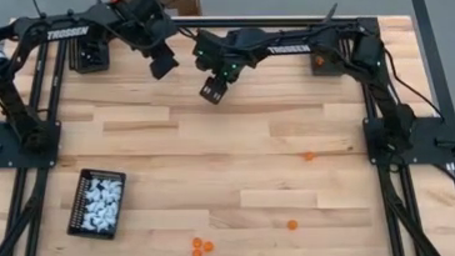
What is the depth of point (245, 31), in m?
0.873
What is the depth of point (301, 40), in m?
0.780
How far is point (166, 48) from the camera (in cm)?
105.2
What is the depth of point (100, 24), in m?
0.817
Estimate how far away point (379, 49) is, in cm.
75.0
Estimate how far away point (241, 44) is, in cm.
85.7
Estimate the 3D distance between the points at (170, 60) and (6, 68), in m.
0.356
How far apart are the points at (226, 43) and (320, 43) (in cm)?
23.0
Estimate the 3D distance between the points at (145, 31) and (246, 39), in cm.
24.8
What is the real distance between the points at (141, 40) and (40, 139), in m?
0.336
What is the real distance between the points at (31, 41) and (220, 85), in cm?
47.8
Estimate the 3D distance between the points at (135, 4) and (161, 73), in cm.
17.1
